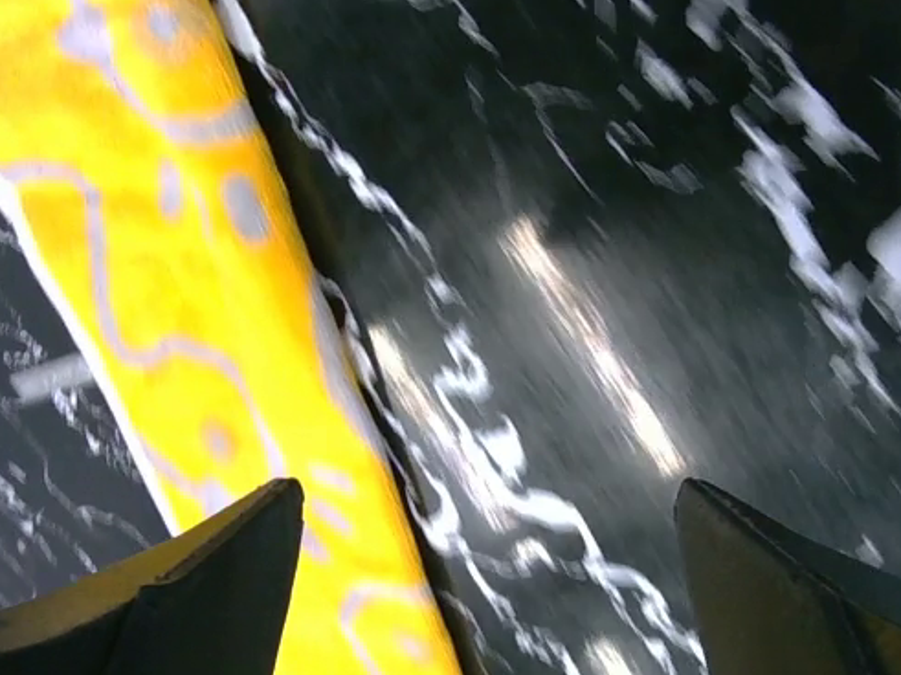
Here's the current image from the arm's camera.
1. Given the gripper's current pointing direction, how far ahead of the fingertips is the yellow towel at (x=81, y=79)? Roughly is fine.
14 cm.
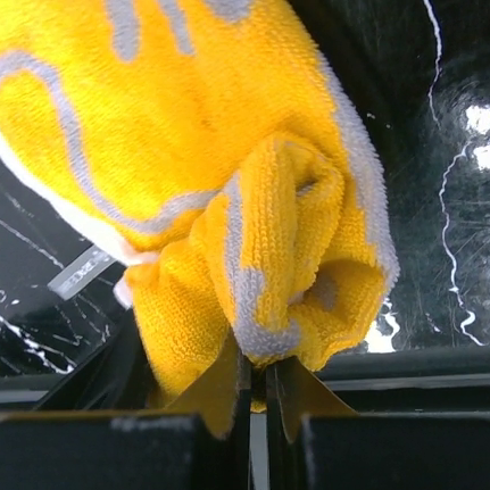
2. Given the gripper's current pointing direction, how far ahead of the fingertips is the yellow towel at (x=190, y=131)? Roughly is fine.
4 cm.
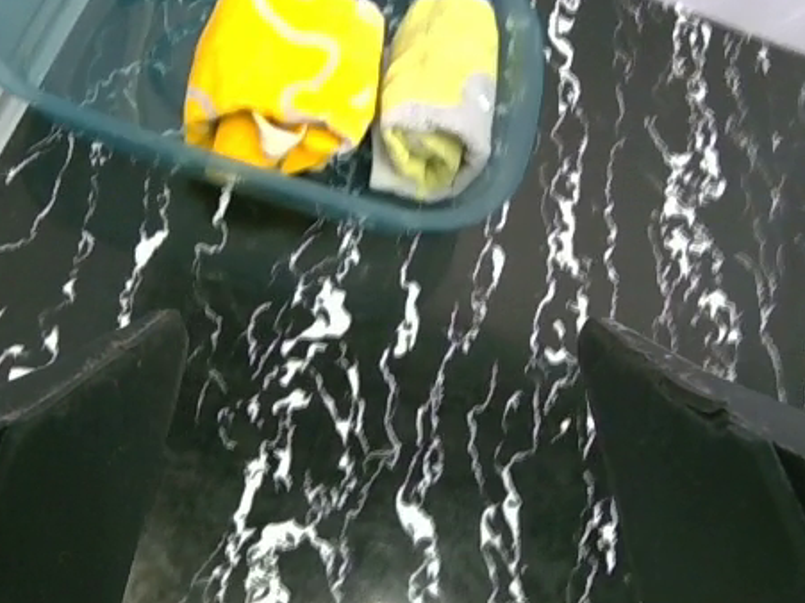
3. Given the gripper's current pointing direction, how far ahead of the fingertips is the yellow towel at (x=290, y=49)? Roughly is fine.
31 cm.
